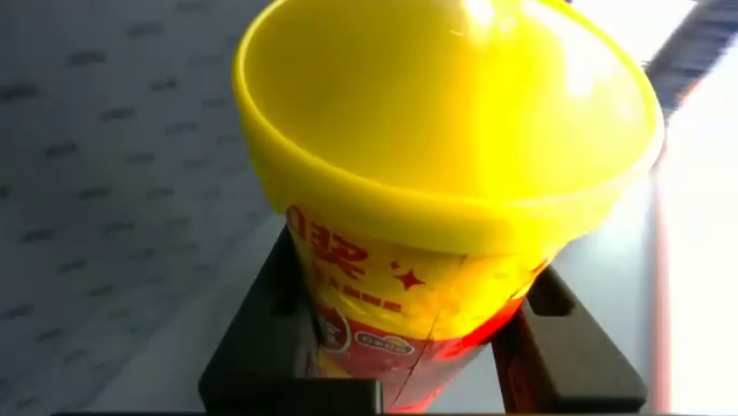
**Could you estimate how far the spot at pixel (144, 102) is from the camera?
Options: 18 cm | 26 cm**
18 cm

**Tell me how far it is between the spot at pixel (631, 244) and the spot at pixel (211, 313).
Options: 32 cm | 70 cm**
32 cm

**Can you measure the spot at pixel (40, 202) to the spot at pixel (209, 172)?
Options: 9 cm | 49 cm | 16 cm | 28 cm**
9 cm

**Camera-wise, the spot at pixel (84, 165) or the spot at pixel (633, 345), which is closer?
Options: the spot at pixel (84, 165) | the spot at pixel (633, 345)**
the spot at pixel (84, 165)

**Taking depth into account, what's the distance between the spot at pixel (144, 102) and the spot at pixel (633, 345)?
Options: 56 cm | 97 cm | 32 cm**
32 cm

